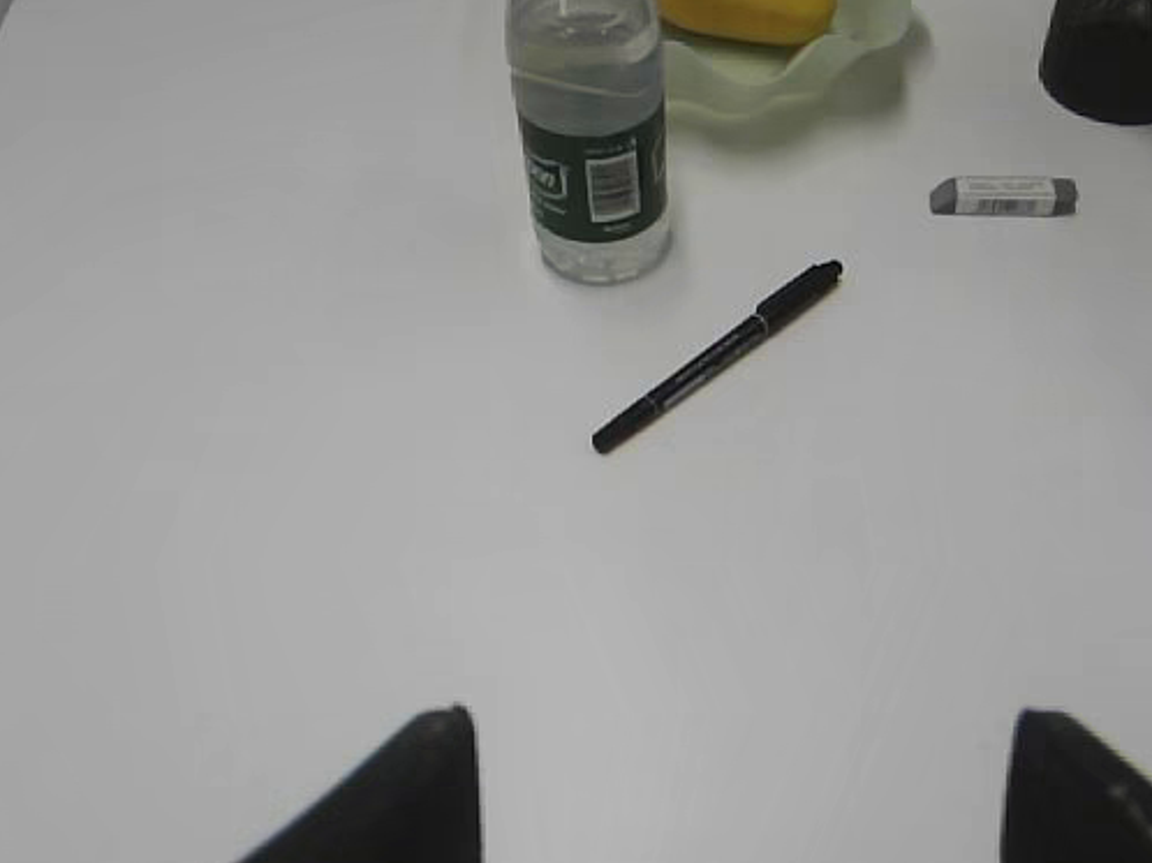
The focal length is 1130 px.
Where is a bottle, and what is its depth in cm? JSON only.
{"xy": [581, 28], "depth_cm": 41.5}
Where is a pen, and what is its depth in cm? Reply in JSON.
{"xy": [817, 278], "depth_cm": 48.8}
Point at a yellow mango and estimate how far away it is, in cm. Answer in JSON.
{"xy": [776, 8], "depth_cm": 57.0}
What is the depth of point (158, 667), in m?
0.39
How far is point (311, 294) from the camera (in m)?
0.49
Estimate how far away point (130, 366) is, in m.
0.47
